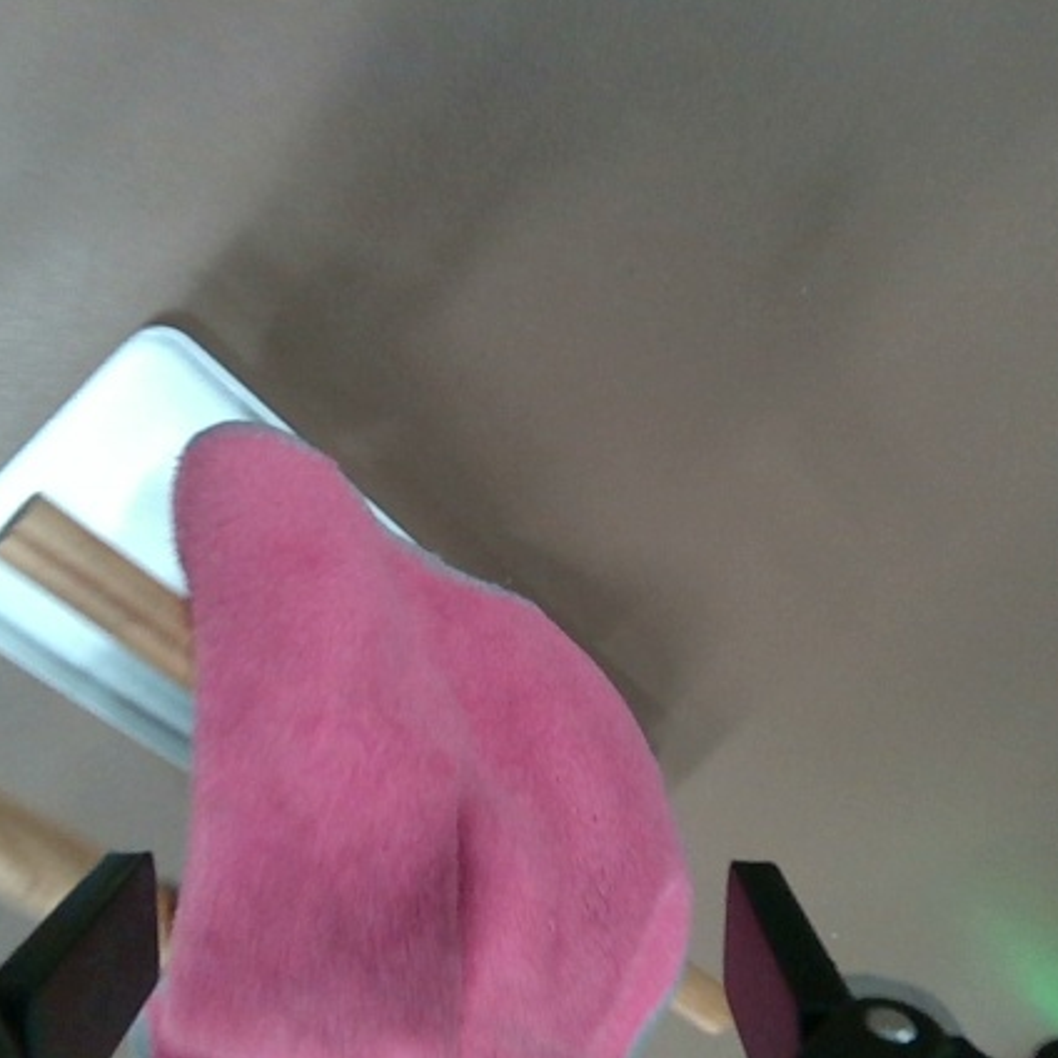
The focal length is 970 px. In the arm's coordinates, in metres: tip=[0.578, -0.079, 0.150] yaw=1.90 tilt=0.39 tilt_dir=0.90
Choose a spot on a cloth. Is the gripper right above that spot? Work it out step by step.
Cloth: pixel (410, 794)
Spot straight below the gripper: (412, 780)
Error right in the picture ≈ -0.001 m
Error up in the picture ≈ -0.003 m
Picture right, in the arm's axes = (cos(yaw), sin(yaw)) = (cos(1.90), sin(1.90)) = (-0.323, 0.946)
Picture up, in the arm's axes = (-sin(yaw), cos(yaw)) = (-0.946, -0.323)
Move = error right × picture right + error up × picture up = -0.001 × (-0.323, 0.946) + (-0.003) × (-0.946, -0.323) = (0.003, 0.000) m
New position = tip + move = (0.578, -0.079) + (0.003, 0.000) = (0.581, -0.079) m
Distance to move = √(0.003² + 0.000²) = 0.003 m
Lined up (within 0.02 m)? 0.003 < 0.02, so yes
